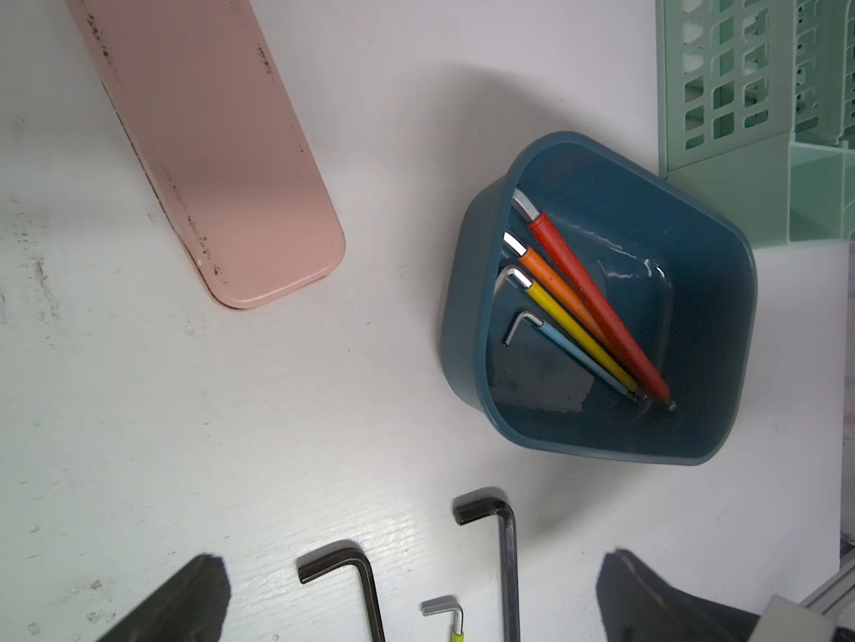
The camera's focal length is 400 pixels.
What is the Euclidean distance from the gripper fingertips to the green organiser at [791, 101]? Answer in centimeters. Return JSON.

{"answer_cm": 36.9}

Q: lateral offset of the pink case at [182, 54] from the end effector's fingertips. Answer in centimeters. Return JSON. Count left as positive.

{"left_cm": 10.0}

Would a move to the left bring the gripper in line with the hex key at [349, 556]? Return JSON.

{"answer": true}

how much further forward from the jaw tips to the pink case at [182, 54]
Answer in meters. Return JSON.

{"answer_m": 0.141}

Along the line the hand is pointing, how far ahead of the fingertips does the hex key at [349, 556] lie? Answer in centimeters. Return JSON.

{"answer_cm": 10.0}

